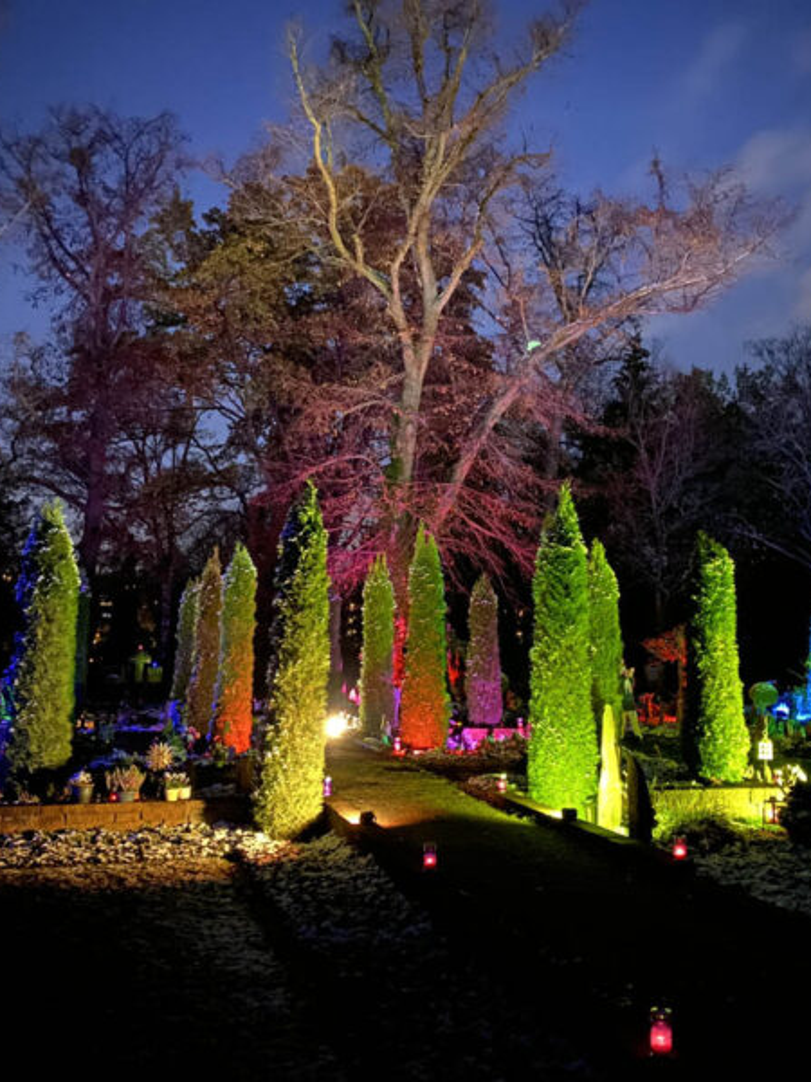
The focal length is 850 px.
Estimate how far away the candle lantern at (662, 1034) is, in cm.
424.6
